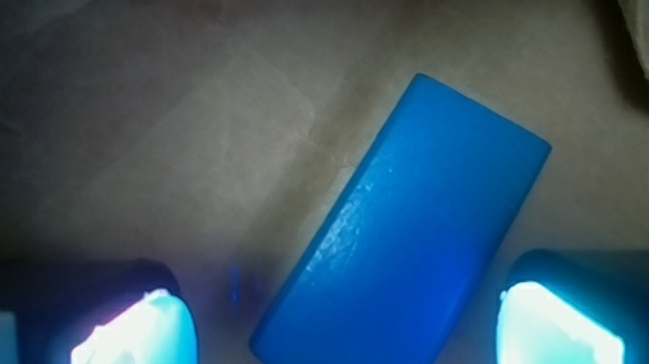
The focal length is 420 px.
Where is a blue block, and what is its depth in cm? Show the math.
Position in the image: (359, 321)
Edge pixels: (331, 212), (469, 295)
Apparent size = sqrt((469 - 331)^2 + (295 - 212)^2) = 161 px
Actual size ≈ 2.9 cm
Depth = focal length * actual size / apparent size = 420 * 2.9 / 161 = 7.6 cm
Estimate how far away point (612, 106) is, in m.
0.091
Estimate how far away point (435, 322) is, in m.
0.073
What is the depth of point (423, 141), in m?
0.080
